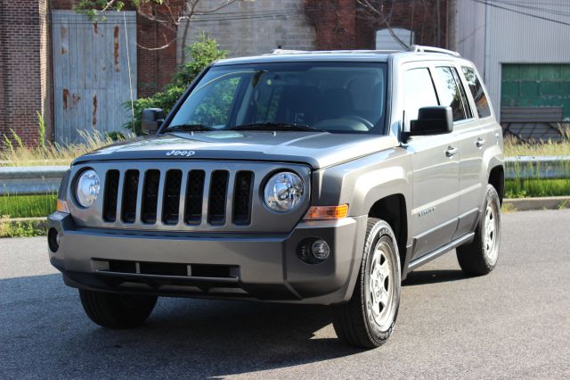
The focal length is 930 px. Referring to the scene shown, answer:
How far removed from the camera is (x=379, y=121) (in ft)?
21.3

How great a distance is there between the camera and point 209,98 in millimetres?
7207

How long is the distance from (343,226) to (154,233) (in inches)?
44.4

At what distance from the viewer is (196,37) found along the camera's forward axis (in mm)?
36688

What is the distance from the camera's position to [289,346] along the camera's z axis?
609cm

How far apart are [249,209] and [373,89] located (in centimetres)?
183

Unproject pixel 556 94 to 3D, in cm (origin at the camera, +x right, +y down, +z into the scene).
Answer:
(1072, -379, 3672)

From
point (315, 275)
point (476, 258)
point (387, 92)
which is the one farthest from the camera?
point (476, 258)

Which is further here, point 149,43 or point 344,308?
point 149,43

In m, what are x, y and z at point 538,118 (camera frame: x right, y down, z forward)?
(10.00, -2.83, 36.66)

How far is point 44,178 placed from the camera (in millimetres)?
12172

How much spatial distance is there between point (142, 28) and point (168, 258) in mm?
31943

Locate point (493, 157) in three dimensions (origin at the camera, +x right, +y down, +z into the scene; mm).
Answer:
(1955, -304, 8695)

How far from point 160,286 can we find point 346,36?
33.8 metres

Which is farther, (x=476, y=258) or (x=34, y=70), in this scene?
(x=34, y=70)

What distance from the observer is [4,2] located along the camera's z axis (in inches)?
1221

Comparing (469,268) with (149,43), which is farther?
(149,43)

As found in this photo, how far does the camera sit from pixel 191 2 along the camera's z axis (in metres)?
36.5

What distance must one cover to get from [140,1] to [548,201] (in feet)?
75.3

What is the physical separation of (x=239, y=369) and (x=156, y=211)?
1.06 metres

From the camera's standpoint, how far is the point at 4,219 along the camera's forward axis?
1178cm

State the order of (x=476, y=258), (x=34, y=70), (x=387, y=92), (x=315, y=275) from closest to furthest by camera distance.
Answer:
1. (x=315, y=275)
2. (x=387, y=92)
3. (x=476, y=258)
4. (x=34, y=70)

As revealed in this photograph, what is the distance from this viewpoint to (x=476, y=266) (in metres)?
8.62
